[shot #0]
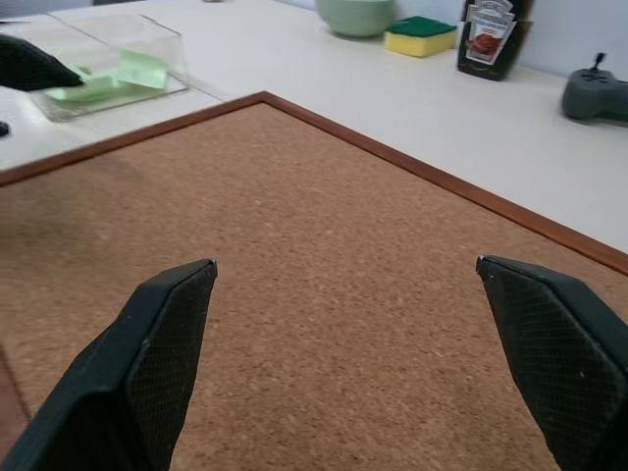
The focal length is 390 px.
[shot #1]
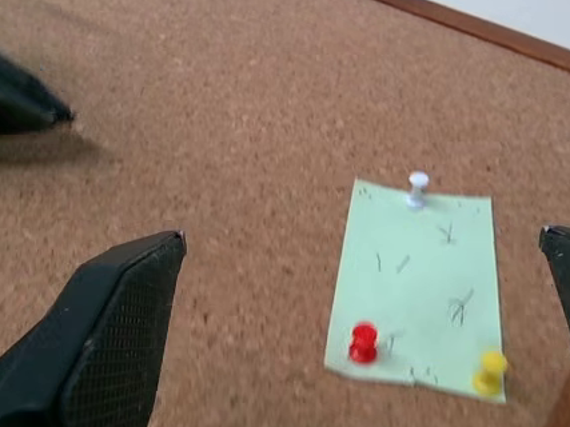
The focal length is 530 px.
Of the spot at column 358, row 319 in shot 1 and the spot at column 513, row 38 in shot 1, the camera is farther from the spot at column 513, row 38 in shot 1.
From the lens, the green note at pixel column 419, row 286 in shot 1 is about 16.5 centimetres away.
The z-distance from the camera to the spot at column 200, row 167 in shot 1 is 20.2 centimetres.
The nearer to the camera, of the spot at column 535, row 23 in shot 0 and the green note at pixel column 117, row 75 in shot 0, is the green note at pixel column 117, row 75 in shot 0.
